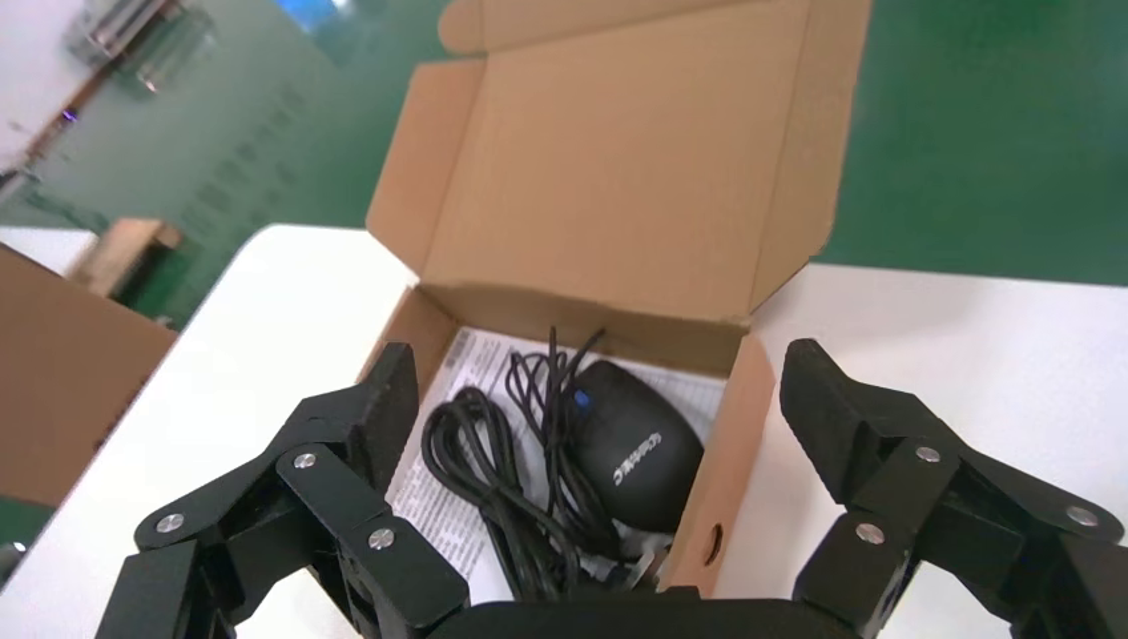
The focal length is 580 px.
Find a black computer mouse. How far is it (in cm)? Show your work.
Position in the image: (636, 445)
Opposite edges: (589, 478), (680, 414)
Size in the image = sqrt((680 - 589)^2 + (478 - 414)^2) = 111 px
True size: about 5.0 cm
Distance from the camera = focal length * true size / size in the image = 580 * 5.0 / 111 = 26.1 cm
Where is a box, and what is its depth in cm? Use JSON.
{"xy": [604, 196], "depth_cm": 30.8}
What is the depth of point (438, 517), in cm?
33.1
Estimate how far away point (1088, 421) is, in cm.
20.7
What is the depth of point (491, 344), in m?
0.37
